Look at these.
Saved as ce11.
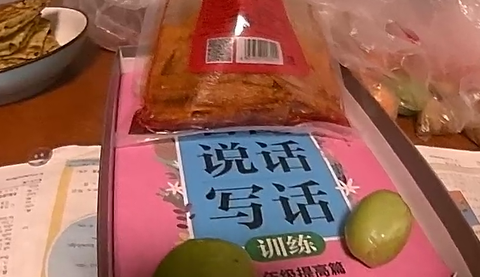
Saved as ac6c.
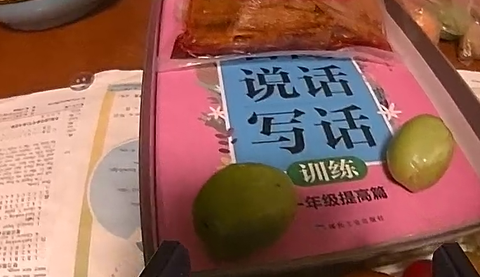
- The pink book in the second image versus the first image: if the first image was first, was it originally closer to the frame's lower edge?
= yes
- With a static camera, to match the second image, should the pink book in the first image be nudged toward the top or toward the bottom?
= toward the top
